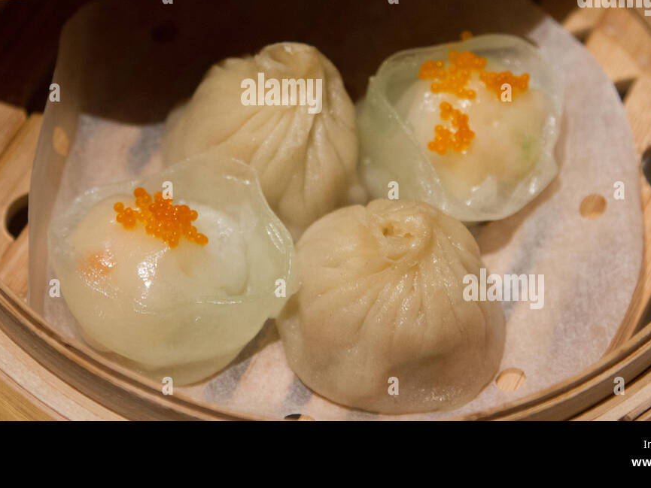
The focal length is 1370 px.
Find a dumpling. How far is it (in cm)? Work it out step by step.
Location: (174, 267)
Endpoints: (62, 283), (292, 251)
Size in pixels = √((292 - 62)² + (283 - 251)²) = 232 px
Actual size ≈ 5.2 cm
Distance = focal length × actual size / size in pixels = 1370 × 5.2 / 232 = 30.7 cm
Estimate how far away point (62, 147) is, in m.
0.34
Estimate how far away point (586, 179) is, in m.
0.34
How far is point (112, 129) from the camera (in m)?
0.35
